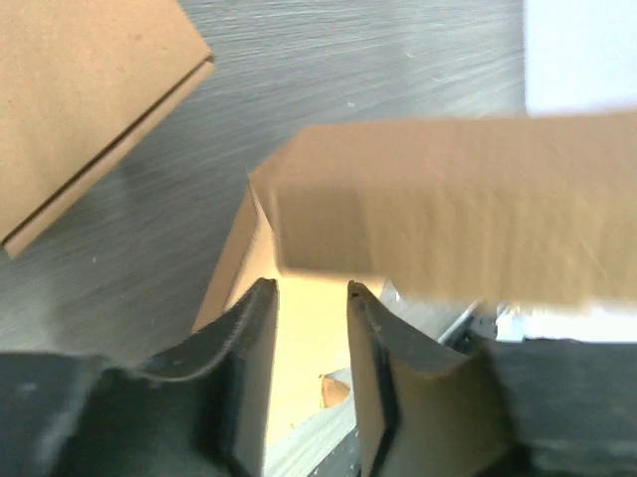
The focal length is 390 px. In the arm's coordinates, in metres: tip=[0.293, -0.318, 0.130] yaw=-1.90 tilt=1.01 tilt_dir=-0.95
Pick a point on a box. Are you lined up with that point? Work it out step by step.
Box: pixel (94, 72)
Spot straight below the gripper: (178, 253)
Error right in the image ≈ -0.050 m
Error up in the image ≈ 0.088 m
Image right, in the arm's axes = (cos(yaw), sin(yaw)) = (cos(-1.90), sin(-1.90)) = (-0.323, -0.946)
Image up, in the arm's axes = (-sin(yaw), cos(yaw)) = (0.946, -0.323)
Move = error right * image right + error up * image up = -0.050 * (-0.323, -0.946) + 0.088 * (0.946, -0.323) = (0.099, 0.019) m
New position = tip + move = (0.293, -0.318) + (0.099, 0.019) = (0.392, -0.299) m
Length of the move = sqrt(0.099^2 + 0.019^2) = 0.101 m
Lined up (within 0.02 m)? 0.101 >= 0.02, so no
